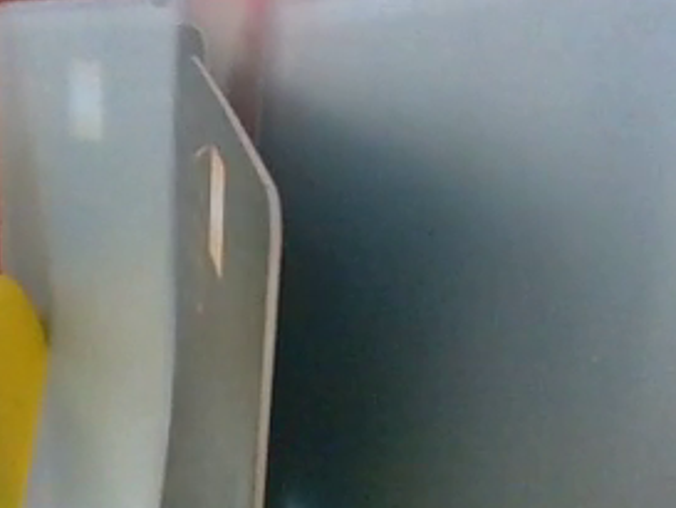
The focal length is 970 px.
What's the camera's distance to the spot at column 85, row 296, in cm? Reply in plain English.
From where the picture was taken, the spot at column 85, row 296 is about 14.3 centimeters away.

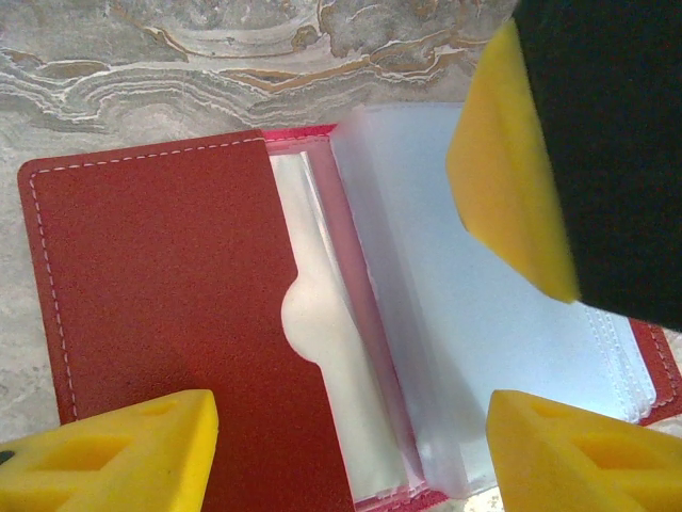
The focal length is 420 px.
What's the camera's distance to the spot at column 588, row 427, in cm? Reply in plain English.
From where the picture was taken, the spot at column 588, row 427 is about 7.1 centimeters away.

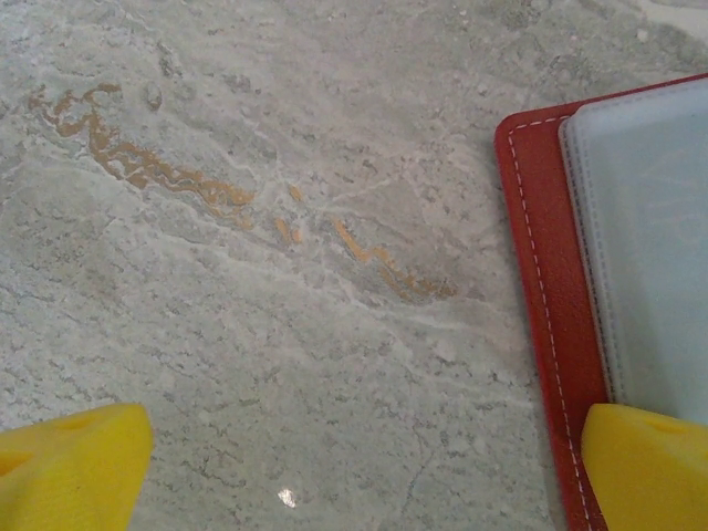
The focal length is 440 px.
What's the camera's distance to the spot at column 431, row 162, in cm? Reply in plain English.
From where the picture was taken, the spot at column 431, row 162 is about 10.4 centimeters away.

